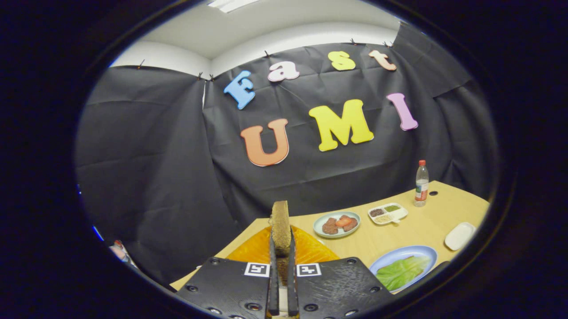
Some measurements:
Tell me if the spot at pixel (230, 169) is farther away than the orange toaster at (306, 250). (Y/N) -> Y
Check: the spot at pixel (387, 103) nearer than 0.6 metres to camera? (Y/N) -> N
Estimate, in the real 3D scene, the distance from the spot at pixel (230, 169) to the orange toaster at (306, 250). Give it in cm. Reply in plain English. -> As the crow flies, the spot at pixel (230, 169) to the orange toaster at (306, 250) is 90.2 centimetres.
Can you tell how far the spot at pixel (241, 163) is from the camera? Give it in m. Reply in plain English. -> The depth of the spot at pixel (241, 163) is 0.914 metres.
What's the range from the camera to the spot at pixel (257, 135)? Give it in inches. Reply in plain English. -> The spot at pixel (257, 135) sits 35.5 inches from the camera.
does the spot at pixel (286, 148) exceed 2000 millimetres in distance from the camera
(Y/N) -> N
